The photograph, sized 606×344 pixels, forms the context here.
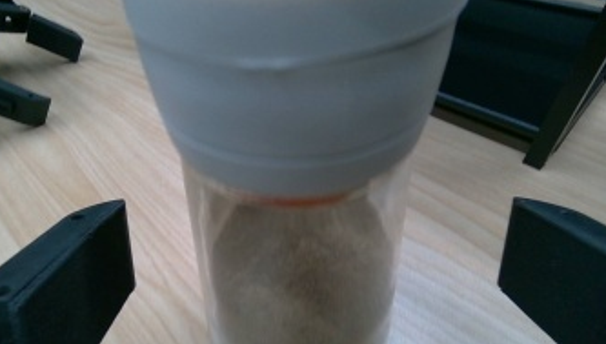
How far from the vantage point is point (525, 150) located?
189 mm

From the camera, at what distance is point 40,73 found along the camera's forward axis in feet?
0.783

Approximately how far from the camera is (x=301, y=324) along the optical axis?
83mm

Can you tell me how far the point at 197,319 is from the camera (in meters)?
0.121

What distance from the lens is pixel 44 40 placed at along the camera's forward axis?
236 millimetres

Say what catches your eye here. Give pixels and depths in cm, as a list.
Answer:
- bench [477,332]: 12.3 cm

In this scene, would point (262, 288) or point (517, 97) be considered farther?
point (517, 97)

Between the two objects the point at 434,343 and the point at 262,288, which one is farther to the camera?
the point at 434,343

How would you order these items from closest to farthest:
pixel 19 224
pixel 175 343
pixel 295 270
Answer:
pixel 295 270, pixel 175 343, pixel 19 224

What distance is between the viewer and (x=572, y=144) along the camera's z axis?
0.193m

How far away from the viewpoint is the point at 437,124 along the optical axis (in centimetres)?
20.3

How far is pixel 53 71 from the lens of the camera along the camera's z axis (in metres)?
0.240

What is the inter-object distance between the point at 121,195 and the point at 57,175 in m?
0.035

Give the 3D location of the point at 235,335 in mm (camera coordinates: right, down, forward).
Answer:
(-16, 39, 91)

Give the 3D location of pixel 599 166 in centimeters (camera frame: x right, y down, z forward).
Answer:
(13.0, -0.2, 18.1)

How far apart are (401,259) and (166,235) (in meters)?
0.087

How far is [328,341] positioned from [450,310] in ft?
0.190

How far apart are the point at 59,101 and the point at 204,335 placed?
17.1 centimetres
